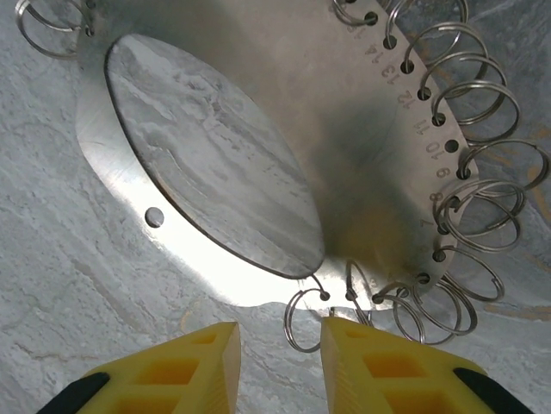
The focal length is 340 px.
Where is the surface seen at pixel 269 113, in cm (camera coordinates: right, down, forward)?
(-0.2, -3.4, 12.1)

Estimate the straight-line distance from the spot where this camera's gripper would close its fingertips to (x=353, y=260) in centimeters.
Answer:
4.5

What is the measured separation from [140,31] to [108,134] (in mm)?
42

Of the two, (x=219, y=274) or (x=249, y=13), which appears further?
(x=219, y=274)

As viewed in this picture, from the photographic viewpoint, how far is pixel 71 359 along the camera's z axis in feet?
0.531

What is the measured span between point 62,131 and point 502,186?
16.9 centimetres

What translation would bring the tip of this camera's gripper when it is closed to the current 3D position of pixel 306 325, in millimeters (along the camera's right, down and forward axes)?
(11, 12, 41)

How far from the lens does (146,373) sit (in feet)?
0.221

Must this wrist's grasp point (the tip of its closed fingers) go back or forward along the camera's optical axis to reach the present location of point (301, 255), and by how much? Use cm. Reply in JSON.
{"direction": "forward", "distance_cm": 3.6}

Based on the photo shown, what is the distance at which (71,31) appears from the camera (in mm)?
130

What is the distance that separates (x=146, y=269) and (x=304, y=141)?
86 mm

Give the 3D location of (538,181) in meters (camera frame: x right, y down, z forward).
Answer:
(0.085, -0.008, 0.108)

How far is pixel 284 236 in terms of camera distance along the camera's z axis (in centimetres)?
12.9

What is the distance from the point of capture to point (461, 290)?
0.387 feet

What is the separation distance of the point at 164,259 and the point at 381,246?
0.088 metres

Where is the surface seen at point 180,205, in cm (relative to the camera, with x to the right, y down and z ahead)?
(-3.9, -0.1, 13.5)

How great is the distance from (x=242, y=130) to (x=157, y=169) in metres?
0.038

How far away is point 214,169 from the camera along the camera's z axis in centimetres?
12.9

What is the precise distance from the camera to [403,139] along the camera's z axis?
0.114 meters

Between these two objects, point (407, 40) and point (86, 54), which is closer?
point (407, 40)

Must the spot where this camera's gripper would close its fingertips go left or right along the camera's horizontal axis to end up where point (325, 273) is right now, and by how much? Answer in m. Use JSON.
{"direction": "right", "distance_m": 0.018}

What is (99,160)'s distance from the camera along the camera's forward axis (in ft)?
0.454

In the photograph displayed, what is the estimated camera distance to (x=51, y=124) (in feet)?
0.459

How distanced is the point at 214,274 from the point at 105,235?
0.169 ft
